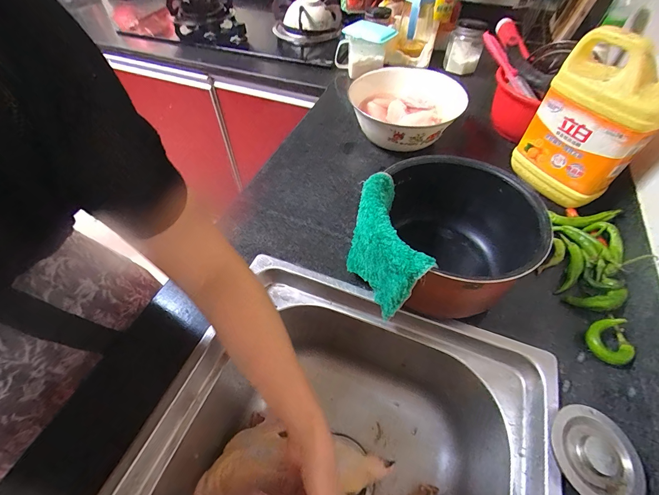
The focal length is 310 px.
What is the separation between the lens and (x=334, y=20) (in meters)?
0.89

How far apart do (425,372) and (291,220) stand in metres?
0.30

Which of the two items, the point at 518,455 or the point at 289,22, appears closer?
the point at 518,455

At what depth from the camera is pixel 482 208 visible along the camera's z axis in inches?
17.53

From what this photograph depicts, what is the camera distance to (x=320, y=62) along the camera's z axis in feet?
2.67

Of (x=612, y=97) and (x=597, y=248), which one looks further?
(x=597, y=248)

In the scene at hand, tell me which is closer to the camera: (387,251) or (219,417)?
(387,251)

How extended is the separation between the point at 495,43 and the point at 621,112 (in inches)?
11.92

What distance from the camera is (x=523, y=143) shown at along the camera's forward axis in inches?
20.68

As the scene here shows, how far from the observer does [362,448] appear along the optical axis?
47.6cm

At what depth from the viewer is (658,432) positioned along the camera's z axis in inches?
12.02

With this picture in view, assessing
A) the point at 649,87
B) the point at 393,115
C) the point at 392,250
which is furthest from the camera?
the point at 393,115

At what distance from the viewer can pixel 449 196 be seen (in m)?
0.46

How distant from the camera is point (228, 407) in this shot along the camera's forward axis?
46.8cm

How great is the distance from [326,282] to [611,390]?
1.136 ft

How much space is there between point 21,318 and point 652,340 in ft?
2.08

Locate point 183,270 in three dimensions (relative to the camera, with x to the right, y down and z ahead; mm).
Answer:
(-138, 22, 298)

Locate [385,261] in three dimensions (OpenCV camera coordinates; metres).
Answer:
(0.061, 0.015, 0.340)

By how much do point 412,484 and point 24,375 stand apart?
522mm

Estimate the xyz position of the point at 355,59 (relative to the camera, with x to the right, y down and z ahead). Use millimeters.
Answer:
(62, -449, 750)

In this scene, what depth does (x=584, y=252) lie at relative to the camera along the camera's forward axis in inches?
17.55

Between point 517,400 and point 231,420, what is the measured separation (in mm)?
386

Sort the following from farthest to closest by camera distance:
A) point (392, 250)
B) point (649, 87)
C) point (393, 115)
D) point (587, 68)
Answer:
1. point (393, 115)
2. point (587, 68)
3. point (649, 87)
4. point (392, 250)
